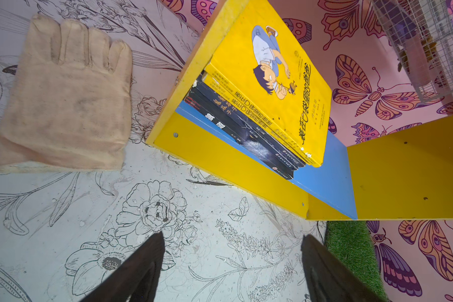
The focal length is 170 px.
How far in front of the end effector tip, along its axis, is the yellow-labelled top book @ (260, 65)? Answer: 16.2 cm.
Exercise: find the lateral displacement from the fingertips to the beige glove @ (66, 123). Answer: Left by 23.8 cm.
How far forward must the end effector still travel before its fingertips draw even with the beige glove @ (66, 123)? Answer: 17.7 cm.
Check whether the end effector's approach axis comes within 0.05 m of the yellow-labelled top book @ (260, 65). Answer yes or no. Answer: No.
